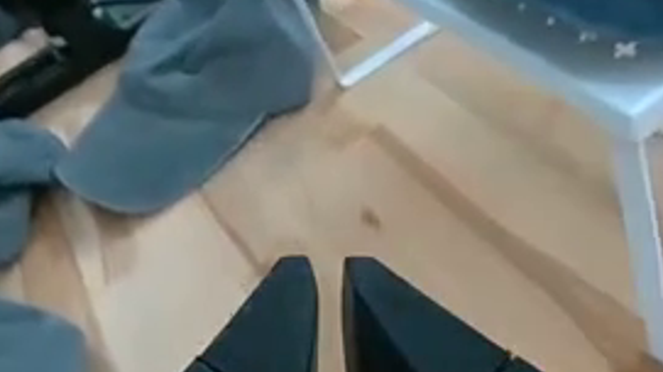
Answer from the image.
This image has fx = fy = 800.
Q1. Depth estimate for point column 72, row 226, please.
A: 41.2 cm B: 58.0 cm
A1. B

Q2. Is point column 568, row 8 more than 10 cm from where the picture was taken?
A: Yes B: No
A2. A

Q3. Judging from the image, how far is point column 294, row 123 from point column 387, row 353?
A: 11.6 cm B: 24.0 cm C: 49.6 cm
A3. C

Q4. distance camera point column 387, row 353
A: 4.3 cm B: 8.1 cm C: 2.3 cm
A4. B

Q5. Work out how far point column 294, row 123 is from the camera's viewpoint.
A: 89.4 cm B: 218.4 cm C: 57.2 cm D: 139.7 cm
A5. C

